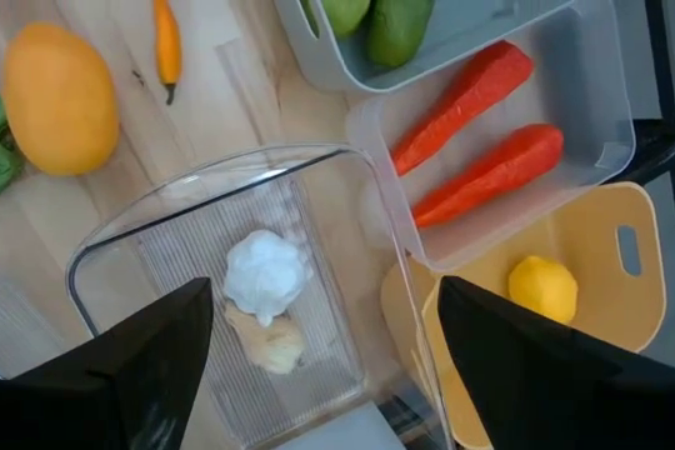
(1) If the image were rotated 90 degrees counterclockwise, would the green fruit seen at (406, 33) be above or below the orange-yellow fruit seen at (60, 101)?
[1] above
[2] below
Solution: 1
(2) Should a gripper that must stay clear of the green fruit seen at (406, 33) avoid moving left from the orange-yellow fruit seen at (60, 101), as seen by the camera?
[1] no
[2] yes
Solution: 1
